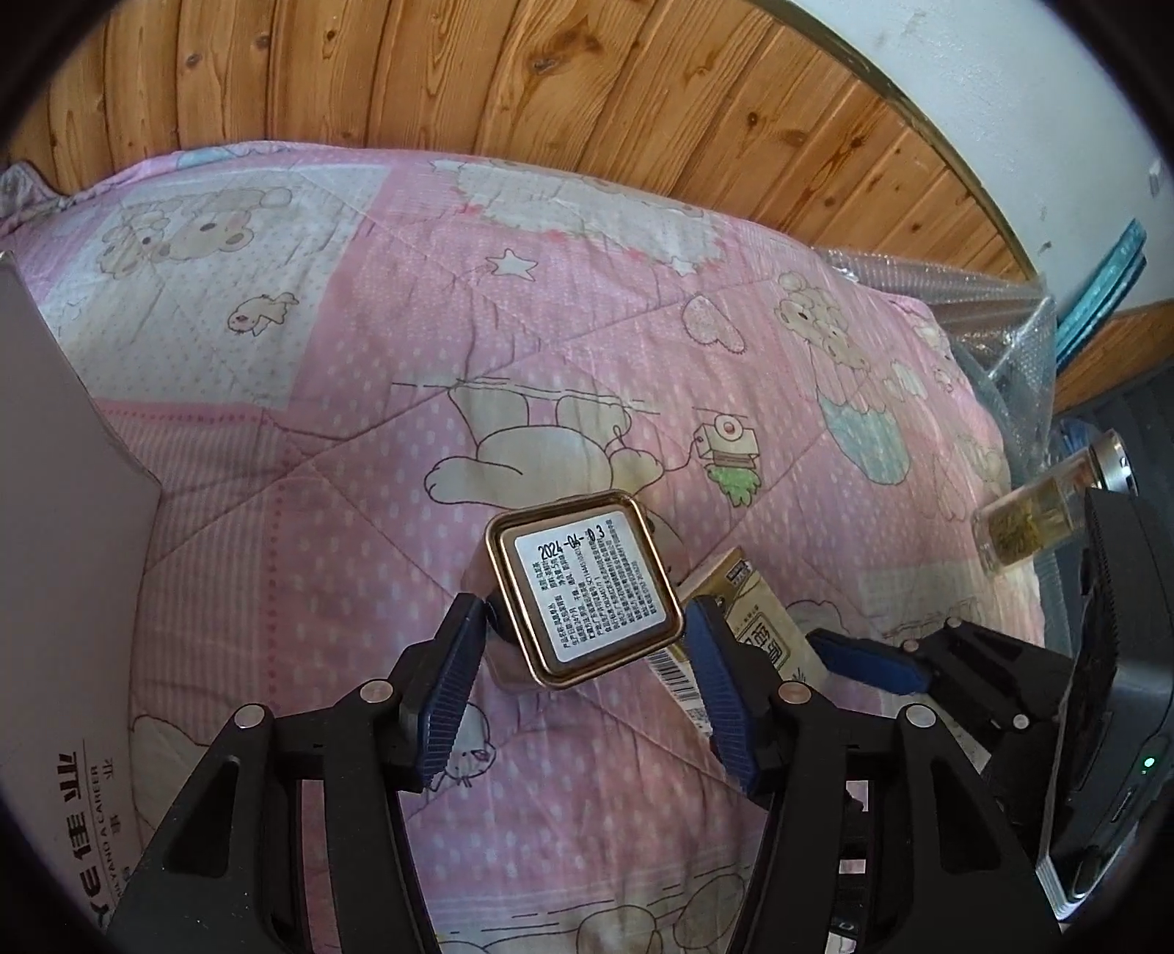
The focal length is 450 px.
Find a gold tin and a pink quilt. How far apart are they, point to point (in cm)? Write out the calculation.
Gold tin: pixel (588, 597), depth ≈ 11.3 cm
Pink quilt: pixel (348, 356), depth ≈ 17.3 cm
Gap in the image plane ≈ 13.4 cm
Depth gap = 17.3 − 11.3 = 6.0 cm
Total distance = √(gap in the image plane² + depth gap²) = √(13.4² + 6.0²) = 14.7 cm
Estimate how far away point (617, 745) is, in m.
0.143
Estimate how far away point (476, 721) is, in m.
0.132
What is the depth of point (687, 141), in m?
0.300
